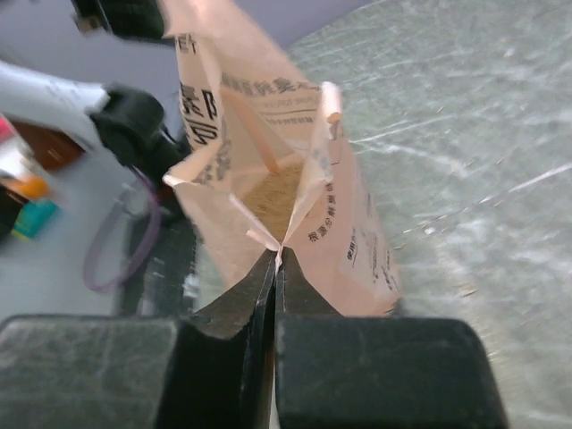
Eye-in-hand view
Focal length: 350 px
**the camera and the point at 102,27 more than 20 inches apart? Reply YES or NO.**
NO

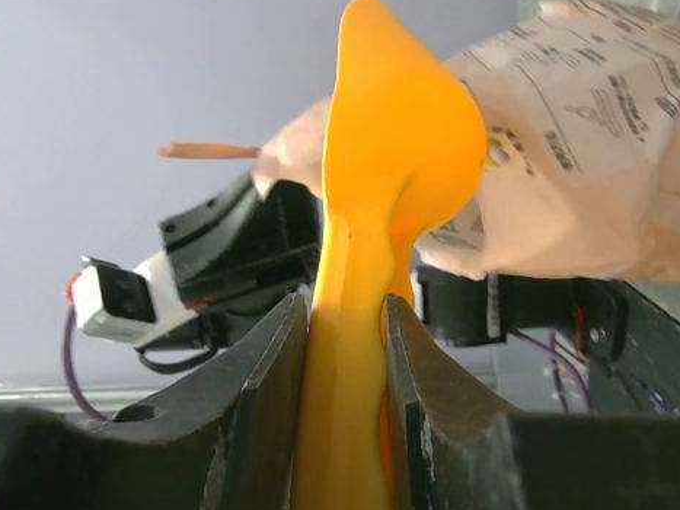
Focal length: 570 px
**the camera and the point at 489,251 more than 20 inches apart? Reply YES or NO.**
NO

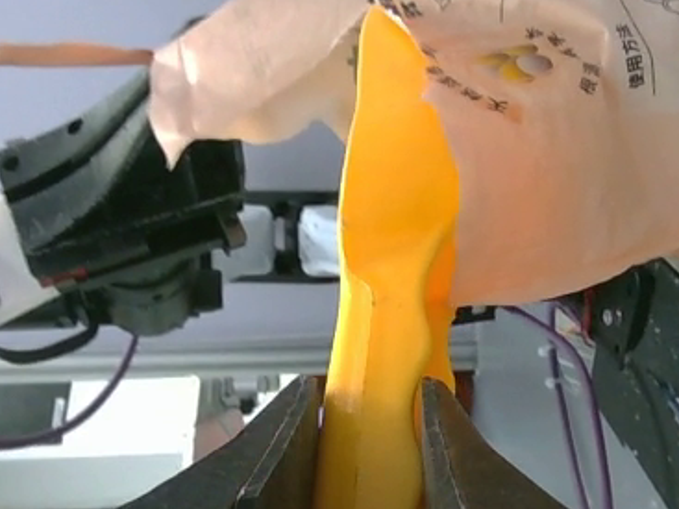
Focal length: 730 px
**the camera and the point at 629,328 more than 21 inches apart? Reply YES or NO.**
NO

